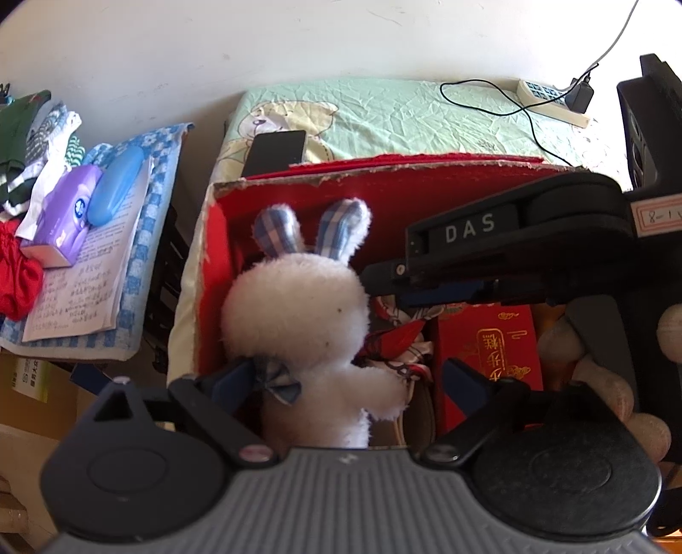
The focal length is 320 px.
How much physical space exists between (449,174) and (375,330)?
0.367 feet

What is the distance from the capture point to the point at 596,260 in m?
0.087

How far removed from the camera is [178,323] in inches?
10.47

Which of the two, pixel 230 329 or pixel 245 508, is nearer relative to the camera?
pixel 245 508

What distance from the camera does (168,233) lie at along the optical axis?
0.530m

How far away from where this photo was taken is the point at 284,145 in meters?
0.373

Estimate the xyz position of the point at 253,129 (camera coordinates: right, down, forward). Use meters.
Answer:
(-0.143, -0.224, 0.410)

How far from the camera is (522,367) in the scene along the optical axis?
0.651ft

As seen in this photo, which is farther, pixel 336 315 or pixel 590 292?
pixel 336 315

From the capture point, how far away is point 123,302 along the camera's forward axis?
288 millimetres

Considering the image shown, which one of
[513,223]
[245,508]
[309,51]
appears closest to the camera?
[245,508]

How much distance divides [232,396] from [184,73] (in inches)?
23.75

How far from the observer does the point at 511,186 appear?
0.204 metres

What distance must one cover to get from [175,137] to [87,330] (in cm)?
33.9

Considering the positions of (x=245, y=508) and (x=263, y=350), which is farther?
(x=263, y=350)

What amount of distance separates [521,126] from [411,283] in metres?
0.482

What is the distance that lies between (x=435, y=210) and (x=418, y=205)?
15 millimetres

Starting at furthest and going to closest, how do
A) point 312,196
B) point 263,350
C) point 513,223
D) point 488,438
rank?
point 312,196
point 263,350
point 513,223
point 488,438

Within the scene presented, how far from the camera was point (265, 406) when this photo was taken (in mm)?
138

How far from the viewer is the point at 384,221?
8.58 inches

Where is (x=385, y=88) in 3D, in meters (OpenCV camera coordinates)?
(0.060, -0.344, 0.481)

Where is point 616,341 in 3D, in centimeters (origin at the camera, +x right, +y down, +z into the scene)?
(10.3, 2.3, 9.0)

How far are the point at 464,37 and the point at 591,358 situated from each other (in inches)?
23.40
